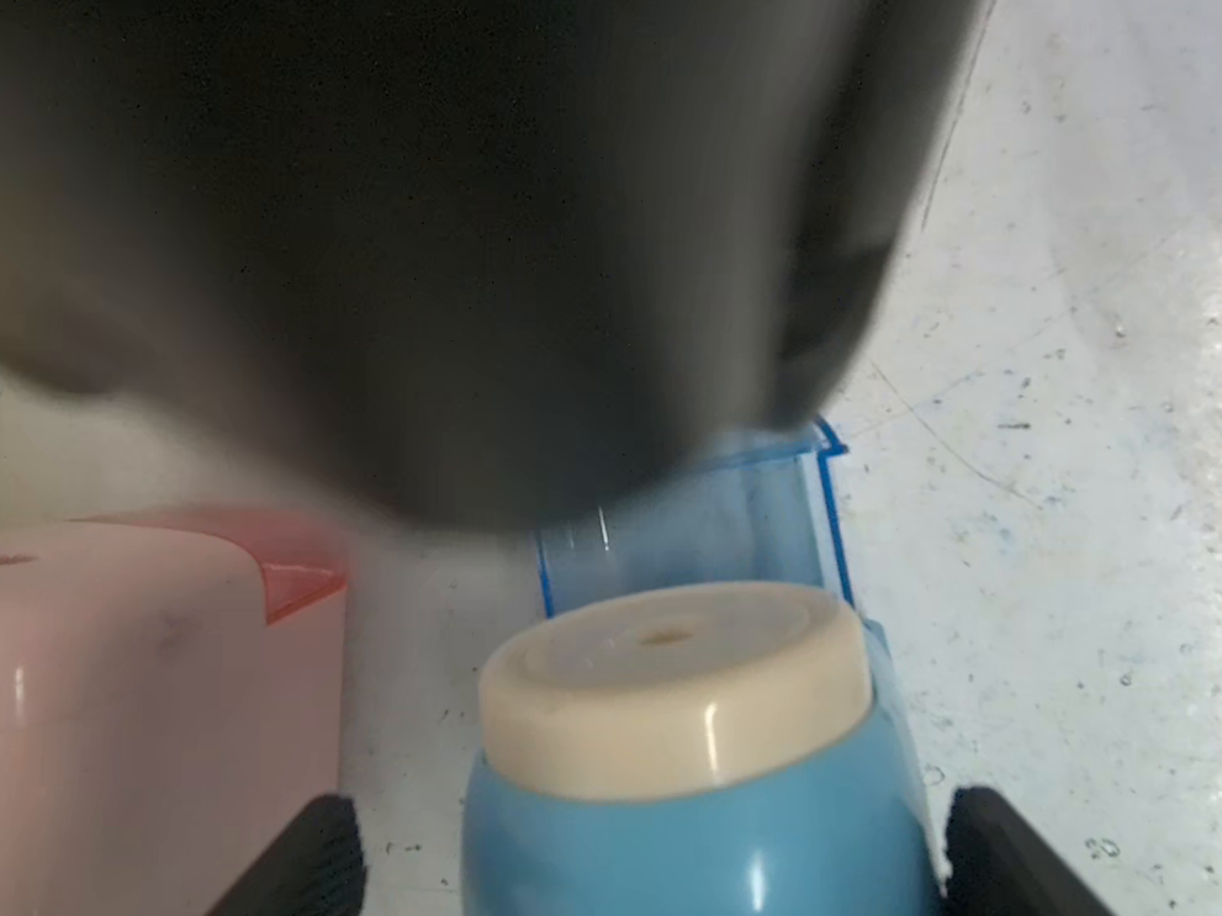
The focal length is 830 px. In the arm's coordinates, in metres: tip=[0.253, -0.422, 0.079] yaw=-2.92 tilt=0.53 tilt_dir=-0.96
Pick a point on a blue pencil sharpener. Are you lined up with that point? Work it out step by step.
Blue pencil sharpener: pixel (697, 887)
Spot straight below the gripper: (674, 634)
Gap right in the image ≈ 0.014 m
Gap up in the image ≈ 0.008 m, after correcting for the viewing angle (in raw pixels, the point is below the landing spot)
Image right, in the arm's axes = (cos(yaw), sin(yaw)) = (cos(-2.92), sin(-2.92)) = (-0.976, -0.220)
Image up, in the arm's axes = (-sin(yaw), cos(yaw)) = (0.220, -0.976)
Move = gap right × image right + gap up × image up = 0.014 × (-0.976, -0.220) + 0.008 × (0.220, -0.976) = (-0.012, -0.011) m
New position = tip + move = (0.253, -0.422) + (-0.012, -0.011) = (0.241, -0.433) m
Length of the move = √((-0.012)² + (-0.011)²) = 0.016 m
Lined up (within 0.02 m)? 0.016 < 0.02, so yes
